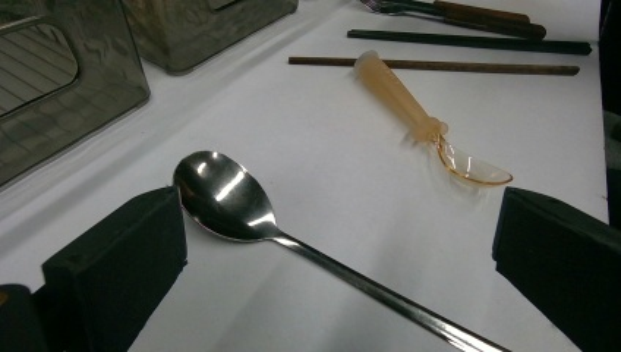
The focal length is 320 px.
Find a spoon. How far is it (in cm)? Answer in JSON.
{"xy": [478, 172], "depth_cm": 18.9}
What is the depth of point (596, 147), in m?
0.215
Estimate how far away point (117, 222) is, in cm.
6.5
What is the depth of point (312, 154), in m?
0.183
